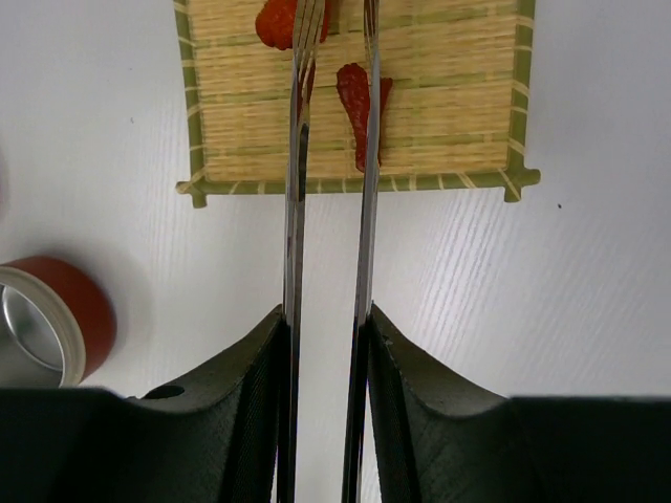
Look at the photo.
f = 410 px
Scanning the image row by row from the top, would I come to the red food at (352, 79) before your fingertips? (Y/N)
Y
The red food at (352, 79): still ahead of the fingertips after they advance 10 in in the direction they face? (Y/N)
N
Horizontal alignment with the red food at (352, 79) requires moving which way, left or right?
right
